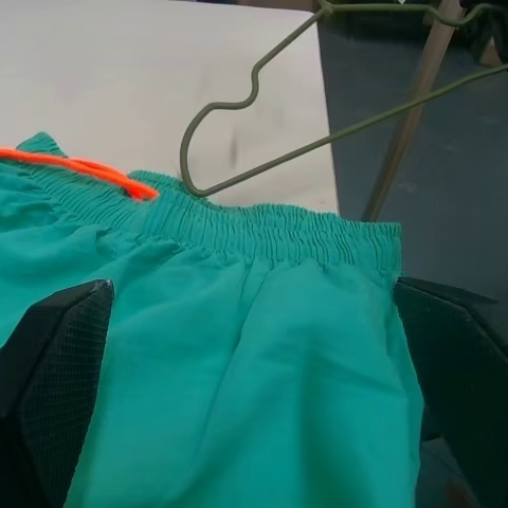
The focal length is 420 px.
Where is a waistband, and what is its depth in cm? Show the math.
Location: (290, 233)
Endpoints: (35, 181), (400, 256)
Span in the image = √((400 − 35)² + (256 − 181)²) = 373 px
True span ≈ 17.5 cm
Depth = focal length × true span / span in the image = 420 × 17.5 / 373 = 19.7 cm
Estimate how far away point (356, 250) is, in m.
0.175
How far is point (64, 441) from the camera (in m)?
0.072
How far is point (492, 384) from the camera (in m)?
0.068
